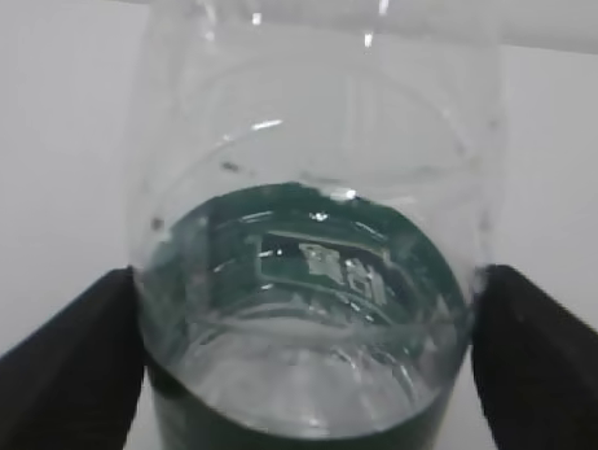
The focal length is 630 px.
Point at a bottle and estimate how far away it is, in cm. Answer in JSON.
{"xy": [325, 26], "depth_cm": 40.1}
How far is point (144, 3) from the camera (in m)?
0.429
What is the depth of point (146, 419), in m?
0.179
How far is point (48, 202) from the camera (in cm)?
25.1
